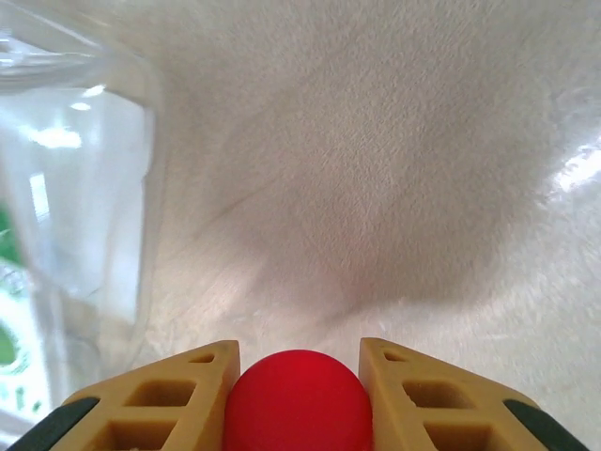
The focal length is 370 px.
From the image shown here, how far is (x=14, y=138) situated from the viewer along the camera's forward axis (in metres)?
0.11

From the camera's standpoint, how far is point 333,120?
78 mm

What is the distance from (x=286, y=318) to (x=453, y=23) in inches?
3.50

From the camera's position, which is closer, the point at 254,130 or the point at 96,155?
the point at 254,130

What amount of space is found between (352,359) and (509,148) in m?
0.08

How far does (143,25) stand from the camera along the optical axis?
0.08 m

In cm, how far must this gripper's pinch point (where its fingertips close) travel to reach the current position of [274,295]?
2.3

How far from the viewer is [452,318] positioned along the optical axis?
0.312ft

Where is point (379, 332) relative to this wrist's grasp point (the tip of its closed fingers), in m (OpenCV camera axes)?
(0.023, -0.003, 0.012)

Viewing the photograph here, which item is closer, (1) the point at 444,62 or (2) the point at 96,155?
(1) the point at 444,62

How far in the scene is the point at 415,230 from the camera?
0.09 m

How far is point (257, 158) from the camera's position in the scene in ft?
0.29

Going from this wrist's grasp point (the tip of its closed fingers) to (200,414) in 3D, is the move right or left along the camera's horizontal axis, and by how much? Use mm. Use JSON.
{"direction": "left", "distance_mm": 17}

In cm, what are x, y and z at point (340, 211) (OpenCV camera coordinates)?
(1.0, -0.3, 8.9)

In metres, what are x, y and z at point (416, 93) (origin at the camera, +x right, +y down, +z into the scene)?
(0.022, -0.025, 0.070)

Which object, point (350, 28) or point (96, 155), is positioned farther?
point (96, 155)

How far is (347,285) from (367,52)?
5.8cm

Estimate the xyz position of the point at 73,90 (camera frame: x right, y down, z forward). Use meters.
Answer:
(-0.059, -0.035, 0.096)

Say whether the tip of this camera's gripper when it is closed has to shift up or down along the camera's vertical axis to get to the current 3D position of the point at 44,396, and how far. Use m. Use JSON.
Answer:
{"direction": "down", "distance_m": 0.018}

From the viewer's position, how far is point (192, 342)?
0.463 feet

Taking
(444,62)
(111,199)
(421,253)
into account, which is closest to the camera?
(444,62)

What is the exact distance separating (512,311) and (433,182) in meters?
0.04

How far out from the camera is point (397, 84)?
0.07m

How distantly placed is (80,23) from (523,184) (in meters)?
0.10

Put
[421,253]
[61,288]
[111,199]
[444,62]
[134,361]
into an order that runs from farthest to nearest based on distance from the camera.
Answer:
1. [134,361]
2. [61,288]
3. [111,199]
4. [421,253]
5. [444,62]

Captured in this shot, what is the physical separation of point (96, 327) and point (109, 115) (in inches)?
4.09

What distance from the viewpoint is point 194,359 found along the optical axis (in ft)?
0.26
